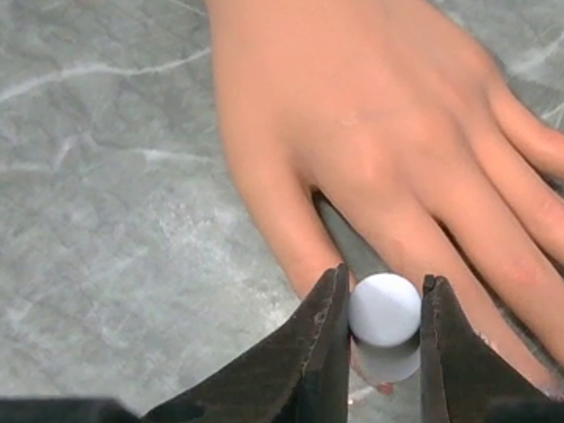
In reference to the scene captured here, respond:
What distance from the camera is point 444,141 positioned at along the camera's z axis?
0.612 ft

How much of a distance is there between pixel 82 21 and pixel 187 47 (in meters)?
0.038

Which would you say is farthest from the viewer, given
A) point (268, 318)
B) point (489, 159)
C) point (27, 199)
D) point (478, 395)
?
point (27, 199)

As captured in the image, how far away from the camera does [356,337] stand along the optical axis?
0.134m

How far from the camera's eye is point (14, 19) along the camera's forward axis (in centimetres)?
25.1

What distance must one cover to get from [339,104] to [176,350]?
0.089 metres

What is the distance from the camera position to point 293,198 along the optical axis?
0.198 meters

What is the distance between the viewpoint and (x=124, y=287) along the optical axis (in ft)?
0.726

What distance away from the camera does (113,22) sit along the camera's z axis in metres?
0.245

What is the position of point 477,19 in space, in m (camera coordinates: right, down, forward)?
(0.067, -0.067, 0.227)

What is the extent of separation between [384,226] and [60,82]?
0.124 m

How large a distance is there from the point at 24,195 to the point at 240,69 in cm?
8.4

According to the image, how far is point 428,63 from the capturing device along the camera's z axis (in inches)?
7.57

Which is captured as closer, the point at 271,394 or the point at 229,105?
the point at 271,394

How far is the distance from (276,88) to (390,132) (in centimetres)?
3.5

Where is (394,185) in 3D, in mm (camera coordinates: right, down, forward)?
(31, -7, 185)

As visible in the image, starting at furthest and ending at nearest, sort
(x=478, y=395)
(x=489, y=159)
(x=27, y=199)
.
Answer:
(x=27, y=199)
(x=489, y=159)
(x=478, y=395)

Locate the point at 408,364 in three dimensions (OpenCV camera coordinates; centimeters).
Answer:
(2.7, 3.2, 14.1)

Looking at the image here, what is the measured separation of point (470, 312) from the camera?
18.1cm

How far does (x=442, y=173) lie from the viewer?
0.610 feet

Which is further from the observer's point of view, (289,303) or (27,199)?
(27,199)

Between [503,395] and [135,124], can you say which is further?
[135,124]

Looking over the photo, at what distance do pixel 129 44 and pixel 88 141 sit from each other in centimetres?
3.6
